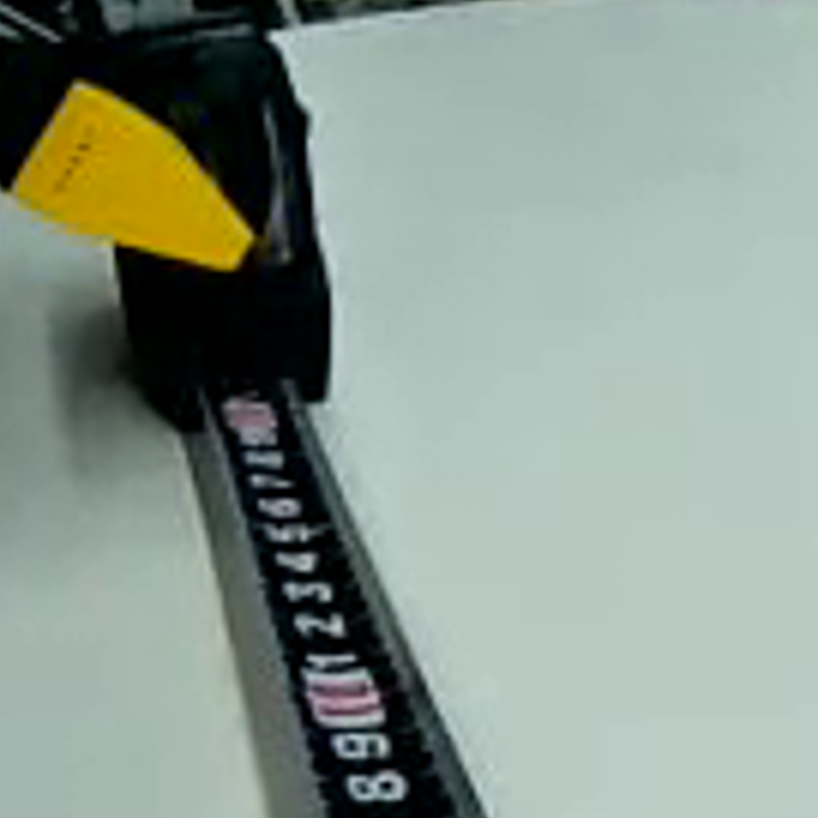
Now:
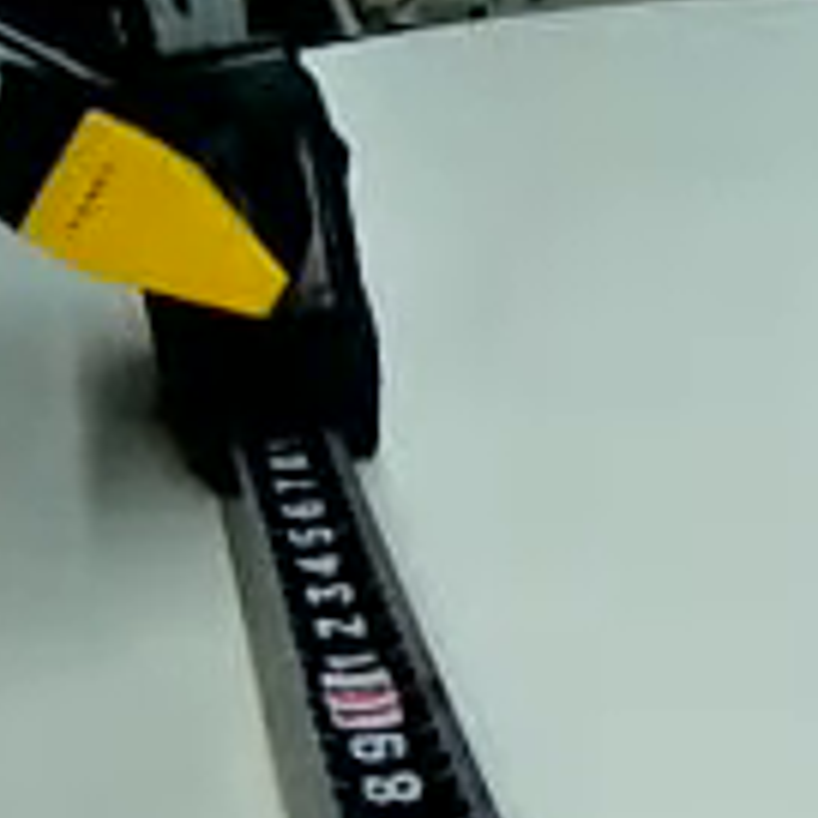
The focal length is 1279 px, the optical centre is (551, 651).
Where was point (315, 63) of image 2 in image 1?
[281, 39]
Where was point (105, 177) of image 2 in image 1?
[88, 141]
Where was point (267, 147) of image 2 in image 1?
[235, 115]
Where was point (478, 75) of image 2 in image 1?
[432, 56]
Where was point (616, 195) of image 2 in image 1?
[554, 167]
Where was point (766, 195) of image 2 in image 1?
[696, 167]
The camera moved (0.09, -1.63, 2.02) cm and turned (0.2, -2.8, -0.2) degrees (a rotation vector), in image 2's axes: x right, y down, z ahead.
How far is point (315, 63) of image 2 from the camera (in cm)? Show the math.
Same point in image 1: (281, 39)
Lens distortion: too large to triangulate
Depth ~ 61.3 cm
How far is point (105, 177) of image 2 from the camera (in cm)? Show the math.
Same point in image 1: (88, 141)
Lens distortion: too large to triangulate
Depth ~ 21.7 cm
